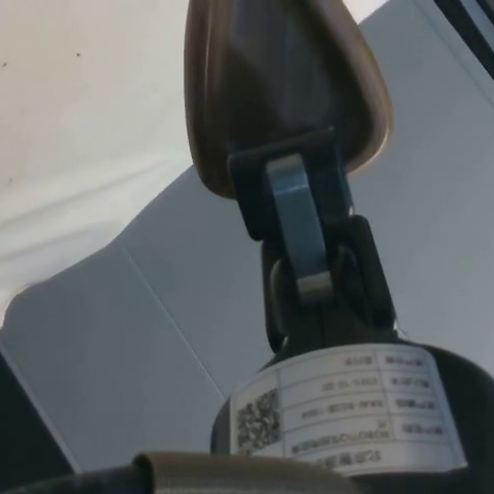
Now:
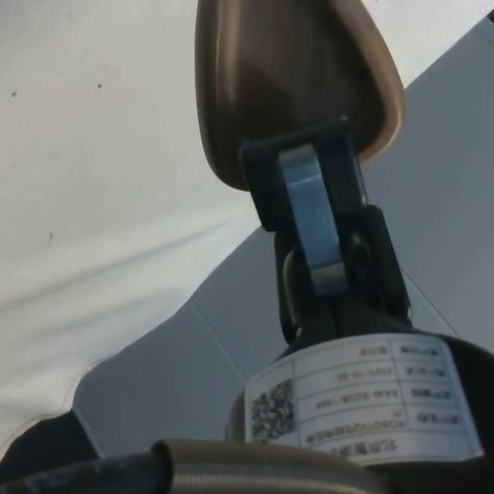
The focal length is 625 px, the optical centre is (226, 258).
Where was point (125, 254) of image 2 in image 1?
[72, 193]
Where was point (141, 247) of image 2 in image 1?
[87, 186]
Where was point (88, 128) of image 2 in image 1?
[60, 90]
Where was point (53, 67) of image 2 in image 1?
[40, 42]
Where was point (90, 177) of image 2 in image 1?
[54, 130]
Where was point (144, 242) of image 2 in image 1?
[91, 183]
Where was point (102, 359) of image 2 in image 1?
[34, 282]
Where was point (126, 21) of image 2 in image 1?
out of view
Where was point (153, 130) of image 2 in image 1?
[116, 90]
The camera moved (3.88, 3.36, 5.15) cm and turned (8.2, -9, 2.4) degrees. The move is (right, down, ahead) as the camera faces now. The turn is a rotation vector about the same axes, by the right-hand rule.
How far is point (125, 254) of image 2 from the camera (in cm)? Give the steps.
Same point in image 1: (72, 193)
Lens distortion: small
Without the rotation = (72, 193) rotated by (-8.2, 9, -2.4) degrees = (173, 288)
Parallax in x = 173 − 125 = 48 px
Pixels from centre = 173 − 226 = -53 px
Depth = (focal length × move right − pixels from centre × move ahead) ÷ parallax = (625 × 3.88 − (-53) × 5.15) ÷ 48 = (2425 − (-272.95)) ÷ 48 = 2697.95 ÷ 48 = 56.2 cm
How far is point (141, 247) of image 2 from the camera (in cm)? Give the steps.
Same point in image 1: (87, 186)
Lens distortion: small
Without the rotation = (87, 186) rotated by (-8.2, 9, -2.4) degrees = (187, 280)
Parallax in x = 187 − 141 = 46 px
Pixels from centre = 187 − 226 = -39 px
Depth = (focal length × move right − pixels from centre × move ahead) ÷ parallax = (625 × 3.88 − (-39) × 5.15) ÷ 46 = (2425 − (-200.85)) ÷ 46 = 2625.85 ÷ 46 = 57.1 cm
